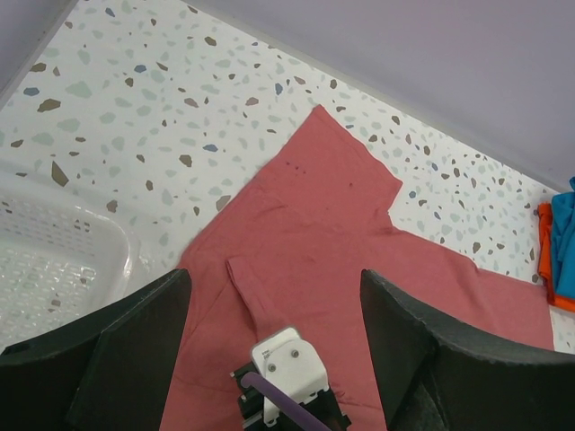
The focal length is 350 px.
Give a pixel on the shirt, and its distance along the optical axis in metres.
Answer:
[274, 274], 0.463 metres

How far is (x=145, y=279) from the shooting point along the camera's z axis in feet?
1.335

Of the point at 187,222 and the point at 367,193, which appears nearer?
the point at 187,222

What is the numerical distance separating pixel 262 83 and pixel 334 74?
0.137 meters

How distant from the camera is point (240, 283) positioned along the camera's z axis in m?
0.442

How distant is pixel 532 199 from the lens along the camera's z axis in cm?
68.6

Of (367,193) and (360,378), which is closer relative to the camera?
(360,378)

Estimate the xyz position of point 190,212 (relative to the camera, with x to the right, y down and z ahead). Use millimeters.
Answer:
(-132, -8, 447)

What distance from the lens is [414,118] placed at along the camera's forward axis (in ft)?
2.088

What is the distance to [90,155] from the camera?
16.67 inches

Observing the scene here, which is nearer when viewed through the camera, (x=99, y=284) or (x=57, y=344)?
(x=57, y=344)

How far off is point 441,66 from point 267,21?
0.288 metres

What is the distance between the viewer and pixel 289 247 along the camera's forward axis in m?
0.481

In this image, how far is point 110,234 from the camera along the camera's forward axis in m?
0.326

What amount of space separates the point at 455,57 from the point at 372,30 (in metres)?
0.134

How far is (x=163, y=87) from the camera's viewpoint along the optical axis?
482mm

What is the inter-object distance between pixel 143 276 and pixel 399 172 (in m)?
0.421

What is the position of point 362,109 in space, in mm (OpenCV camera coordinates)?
(118, -187, 597)
